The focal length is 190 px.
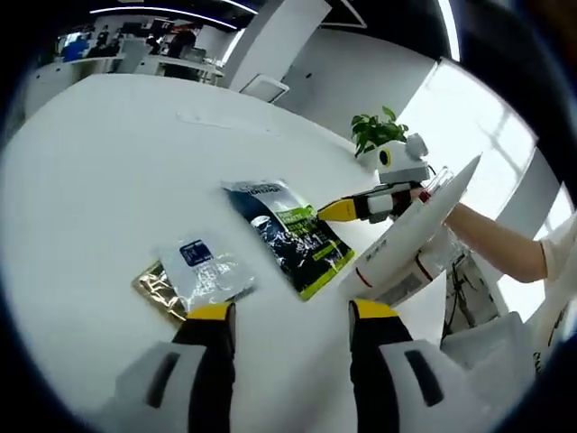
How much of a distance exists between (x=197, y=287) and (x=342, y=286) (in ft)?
0.46

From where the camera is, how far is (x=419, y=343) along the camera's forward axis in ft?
0.18

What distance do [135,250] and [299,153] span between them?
16.58 inches

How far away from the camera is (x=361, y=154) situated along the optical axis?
2.874 ft

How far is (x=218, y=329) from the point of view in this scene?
73 mm

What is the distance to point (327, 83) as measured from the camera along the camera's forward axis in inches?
97.06

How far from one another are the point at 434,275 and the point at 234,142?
360mm

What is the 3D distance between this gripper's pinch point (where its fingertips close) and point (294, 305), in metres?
0.03

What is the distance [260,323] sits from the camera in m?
0.12

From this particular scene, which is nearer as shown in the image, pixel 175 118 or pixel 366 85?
pixel 175 118

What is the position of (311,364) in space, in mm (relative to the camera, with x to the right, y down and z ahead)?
(14, 113, 111)

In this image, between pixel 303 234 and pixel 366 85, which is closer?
pixel 303 234

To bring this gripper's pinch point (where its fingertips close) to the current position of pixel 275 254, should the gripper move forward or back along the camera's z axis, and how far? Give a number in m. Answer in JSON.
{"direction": "forward", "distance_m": 0.051}

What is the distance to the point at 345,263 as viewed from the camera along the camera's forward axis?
0.22 metres

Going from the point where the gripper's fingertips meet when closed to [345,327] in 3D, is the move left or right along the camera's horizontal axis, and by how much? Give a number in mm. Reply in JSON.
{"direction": "right", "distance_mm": 53}

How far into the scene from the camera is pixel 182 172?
0.19 m

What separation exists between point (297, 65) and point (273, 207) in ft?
12.24

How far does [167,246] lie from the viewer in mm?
124

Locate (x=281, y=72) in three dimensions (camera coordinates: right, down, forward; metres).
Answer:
(-0.167, -2.163, 2.283)

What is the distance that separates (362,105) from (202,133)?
103.69 inches

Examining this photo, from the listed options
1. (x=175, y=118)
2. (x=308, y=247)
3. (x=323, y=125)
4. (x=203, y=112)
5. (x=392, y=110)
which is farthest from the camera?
(x=323, y=125)

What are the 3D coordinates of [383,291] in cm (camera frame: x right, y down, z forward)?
(8.9, 7.5, 16.1)

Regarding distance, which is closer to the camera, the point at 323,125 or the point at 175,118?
the point at 175,118

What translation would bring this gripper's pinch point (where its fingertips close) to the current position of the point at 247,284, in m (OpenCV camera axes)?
(-0.033, 0.003, 0.016)

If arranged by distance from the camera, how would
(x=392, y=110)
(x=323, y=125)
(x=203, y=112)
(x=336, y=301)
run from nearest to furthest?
(x=336, y=301) < (x=203, y=112) < (x=392, y=110) < (x=323, y=125)

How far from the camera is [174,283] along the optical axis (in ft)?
0.36

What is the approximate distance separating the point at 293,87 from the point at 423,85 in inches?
86.79
